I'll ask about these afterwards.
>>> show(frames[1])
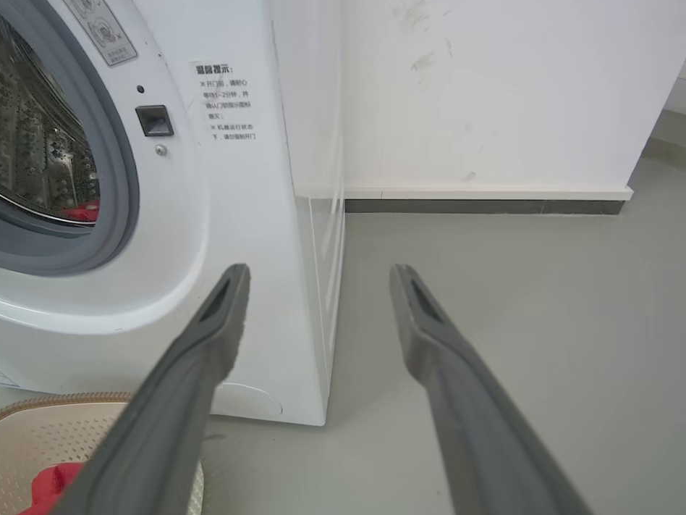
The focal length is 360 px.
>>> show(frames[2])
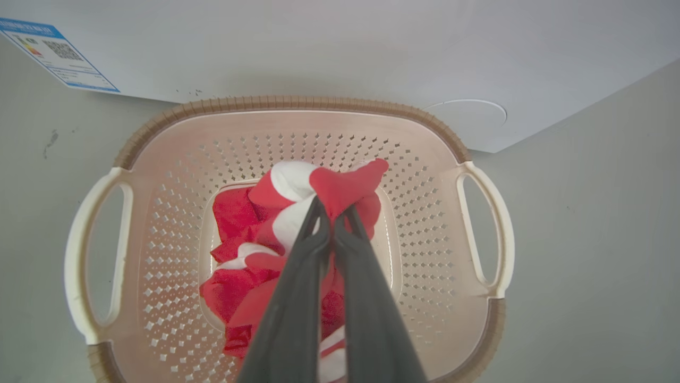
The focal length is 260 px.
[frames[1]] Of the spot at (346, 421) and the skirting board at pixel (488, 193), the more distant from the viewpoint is the skirting board at pixel (488, 193).
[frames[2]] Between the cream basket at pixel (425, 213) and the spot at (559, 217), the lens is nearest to the cream basket at pixel (425, 213).
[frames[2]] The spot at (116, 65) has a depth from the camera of 274 mm.
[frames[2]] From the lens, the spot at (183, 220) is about 269 mm away.
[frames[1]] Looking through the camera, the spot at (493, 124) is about 822 mm away.
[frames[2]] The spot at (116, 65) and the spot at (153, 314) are 261 mm apart.
